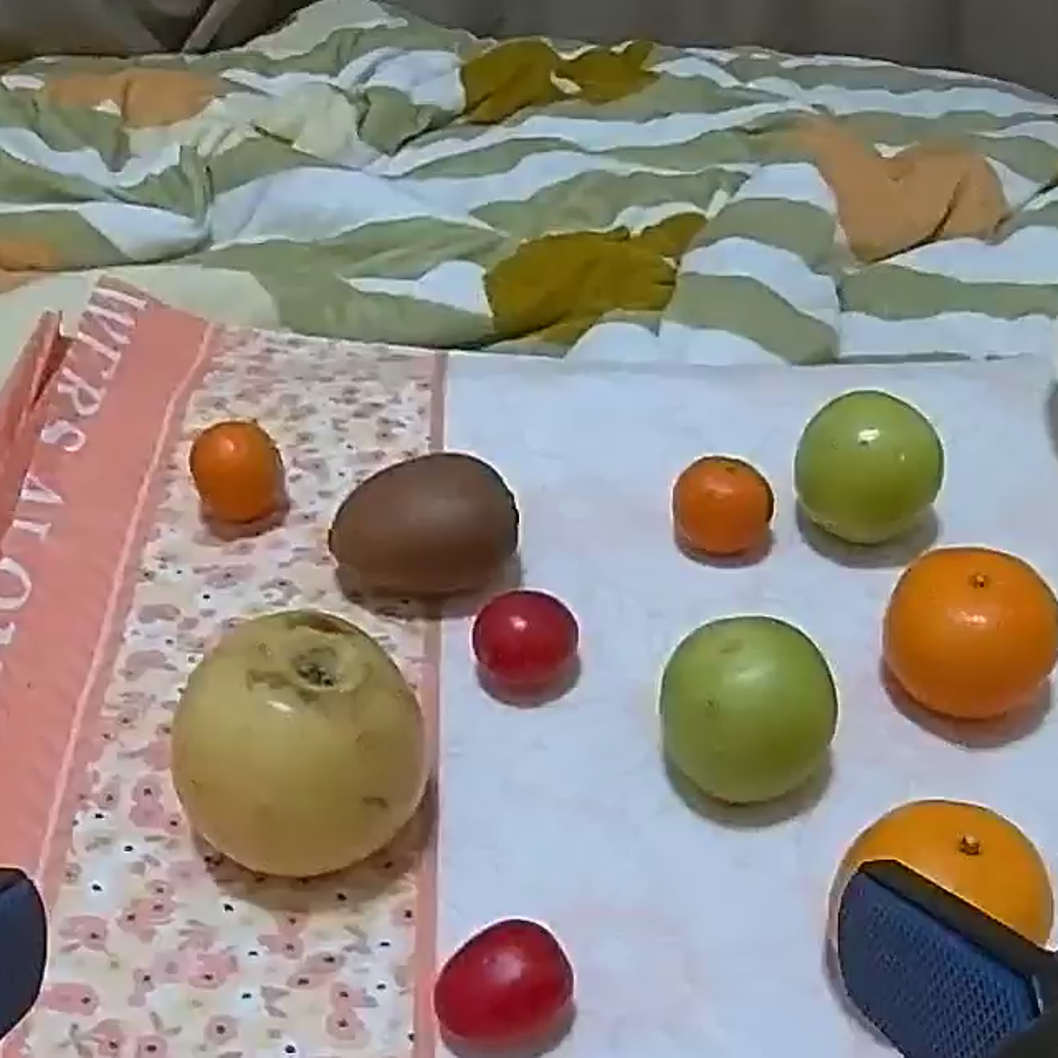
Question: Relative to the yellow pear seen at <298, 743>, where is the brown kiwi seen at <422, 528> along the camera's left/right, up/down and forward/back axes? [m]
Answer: right 0.030, then up 0.060, then forward 0.094

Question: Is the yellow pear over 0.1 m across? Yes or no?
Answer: No.

